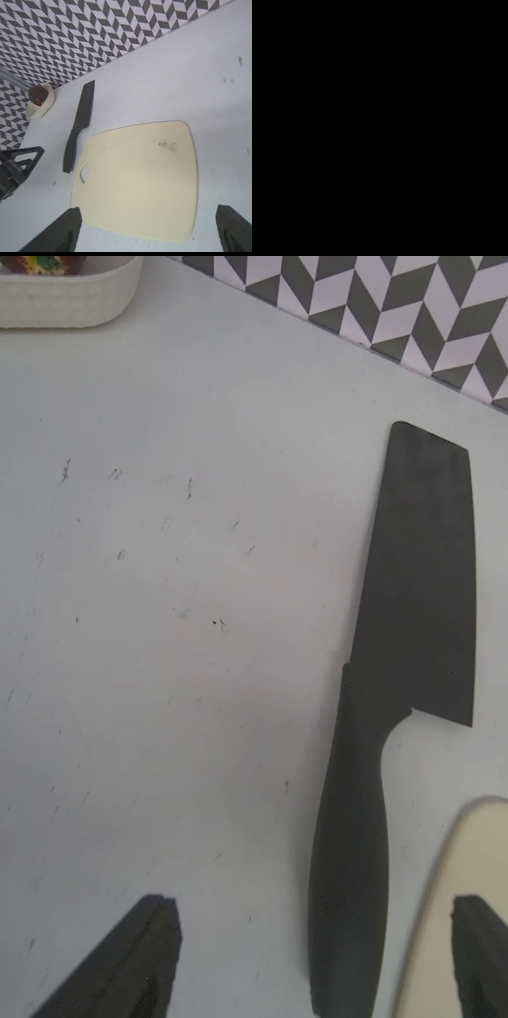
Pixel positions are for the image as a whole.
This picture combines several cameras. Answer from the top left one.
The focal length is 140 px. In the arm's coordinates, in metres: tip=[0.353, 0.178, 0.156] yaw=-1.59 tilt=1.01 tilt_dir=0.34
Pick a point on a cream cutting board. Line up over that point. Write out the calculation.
Cream cutting board: at (140, 179)
Spot straight below the gripper: (182, 206)
Offset right in the image ≈ -0.070 m
Offset up in the image ≈ 0.041 m
Image right, in the arm's axes = (cos(yaw), sin(yaw)) = (cos(-1.59), sin(-1.59)) = (-0.019, -1.000)
Image up, in the arm's axes = (-sin(yaw), cos(yaw)) = (1.000, -0.019)
Move = offset right × image right + offset up × image up = -0.070 × (-0.019, -1.000) + 0.041 × (1.000, -0.019) = (0.042, 0.069) m
Target = tip + move = (0.353, 0.178) + (0.042, 0.069) = (0.395, 0.247) m
Length of the move = √(0.042² + 0.069²) = 0.081 m
Already lined up (within 0.02 m)? 0.081 ≥ 0.02, so no
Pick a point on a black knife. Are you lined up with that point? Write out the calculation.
Black knife: at (82, 115)
Spot straight below the gripper: (182, 206)
Offset right in the image ≈ -0.254 m
Offset up in the image ≈ 0.217 m
Image right, in the arm's axes = (cos(yaw), sin(yaw)) = (cos(-1.59), sin(-1.59)) = (-0.019, -1.000)
Image up, in the arm's axes = (-sin(yaw), cos(yaw)) = (1.000, -0.019)
Move = offset right × image right + offset up × image up = -0.254 × (-0.019, -1.000) + 0.217 × (1.000, -0.019) = (0.222, 0.250) m
Target = tip + move = (0.353, 0.178) + (0.222, 0.250) = (0.575, 0.428) m
Length of the move = √(0.222² + 0.250²) = 0.334 m
Lined up (within 0.02 m)? 0.334 ≥ 0.02, so no
